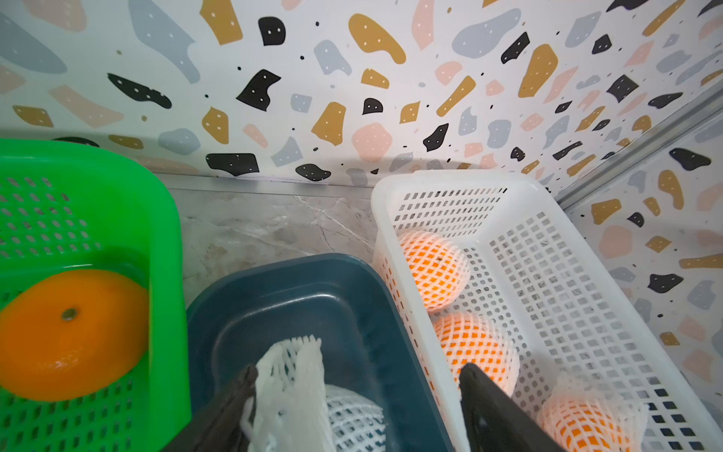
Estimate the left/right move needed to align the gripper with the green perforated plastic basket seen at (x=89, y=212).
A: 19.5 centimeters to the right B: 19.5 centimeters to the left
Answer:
B
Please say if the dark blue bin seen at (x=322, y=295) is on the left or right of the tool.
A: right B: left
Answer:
B
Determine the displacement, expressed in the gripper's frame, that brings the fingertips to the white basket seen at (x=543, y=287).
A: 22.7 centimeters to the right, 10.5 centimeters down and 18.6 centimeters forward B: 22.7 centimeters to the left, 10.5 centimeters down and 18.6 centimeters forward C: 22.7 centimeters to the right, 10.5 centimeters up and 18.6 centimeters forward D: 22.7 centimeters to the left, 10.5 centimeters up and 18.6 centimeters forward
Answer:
A
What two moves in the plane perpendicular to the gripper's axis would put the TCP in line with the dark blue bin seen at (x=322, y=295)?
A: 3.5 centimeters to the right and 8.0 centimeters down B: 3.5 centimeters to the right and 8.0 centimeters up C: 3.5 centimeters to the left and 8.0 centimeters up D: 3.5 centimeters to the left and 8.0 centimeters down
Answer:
D
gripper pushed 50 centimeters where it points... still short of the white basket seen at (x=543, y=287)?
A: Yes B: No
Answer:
B
